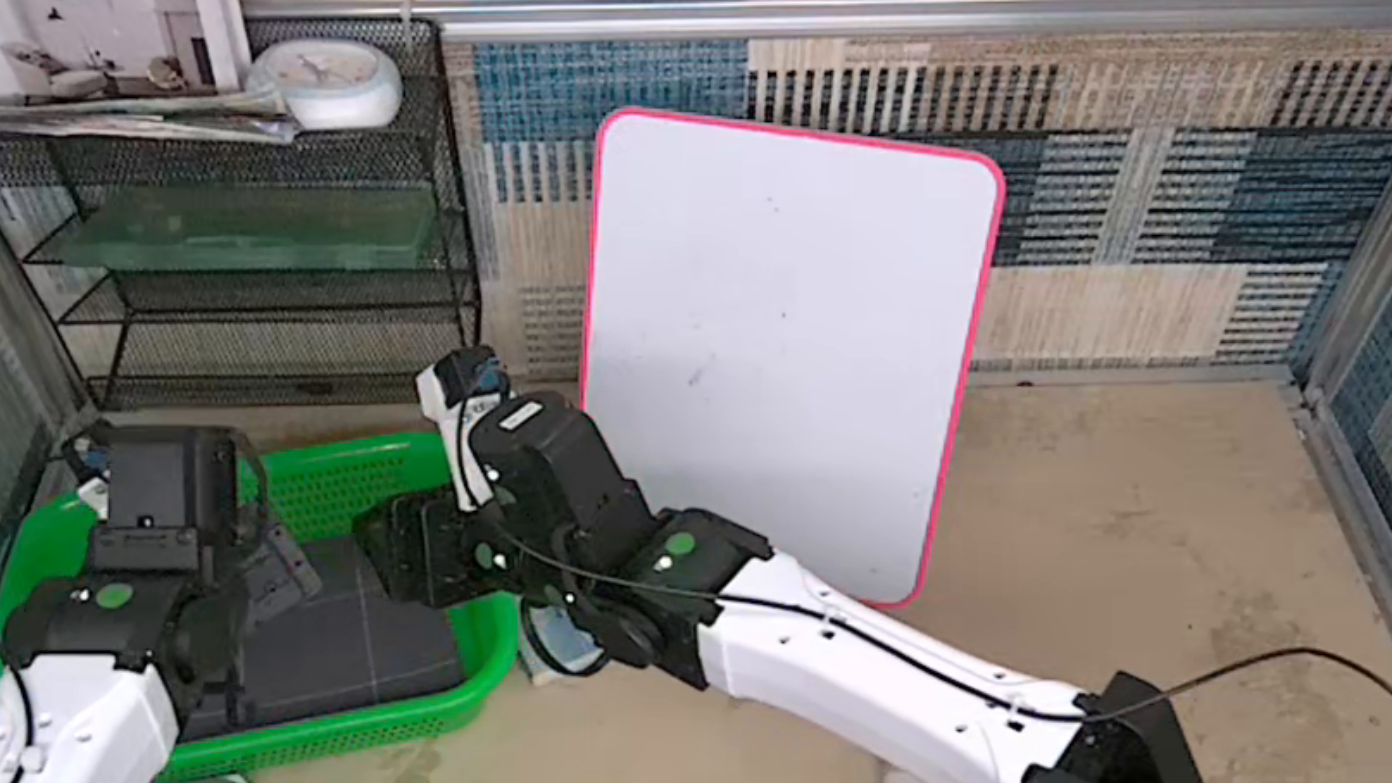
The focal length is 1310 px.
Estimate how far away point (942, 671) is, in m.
0.585
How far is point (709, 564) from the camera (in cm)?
66.6
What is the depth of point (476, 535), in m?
0.757
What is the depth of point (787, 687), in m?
0.613
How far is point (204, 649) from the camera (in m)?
0.597
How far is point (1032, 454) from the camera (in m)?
1.186
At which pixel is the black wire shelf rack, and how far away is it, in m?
(328, 263), 0.953 m
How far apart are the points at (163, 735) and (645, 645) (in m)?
0.227
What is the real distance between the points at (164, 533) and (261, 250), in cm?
38.9
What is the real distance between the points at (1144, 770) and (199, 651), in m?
0.415
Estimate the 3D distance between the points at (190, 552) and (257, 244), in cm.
39.6
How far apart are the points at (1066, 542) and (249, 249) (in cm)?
70.8
